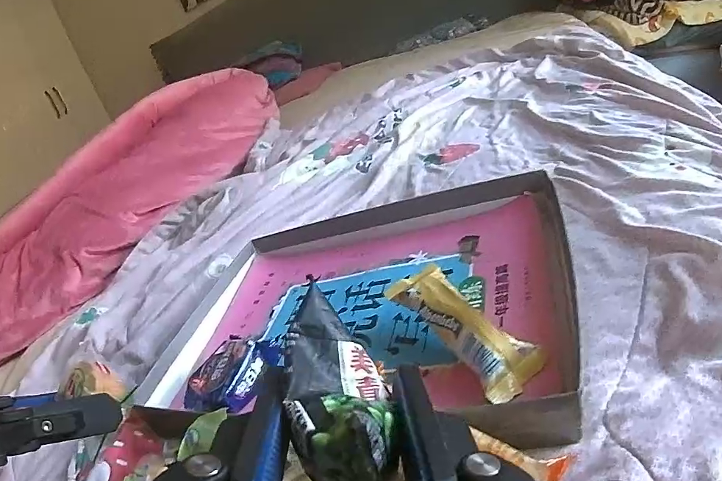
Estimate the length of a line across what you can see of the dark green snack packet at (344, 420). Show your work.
Physical size ≈ 2.4 cm
Endpoints: (292, 432), (393, 410)
Size in the image = √((393 − 292)² + (432 − 410)²) = 103 px
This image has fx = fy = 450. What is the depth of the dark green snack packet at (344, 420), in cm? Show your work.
Distance from the camera = focal length × physical size / size in the image = 450 × 2.4 / 103 = 10.5 cm
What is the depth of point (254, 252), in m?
0.473
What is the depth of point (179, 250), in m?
0.623
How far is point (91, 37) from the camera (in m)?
2.477
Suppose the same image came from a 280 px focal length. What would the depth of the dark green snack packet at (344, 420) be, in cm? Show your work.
Distance from the camera = focal length × physical size / size in the image = 280 × 2.4 / 103 = 6.5 cm
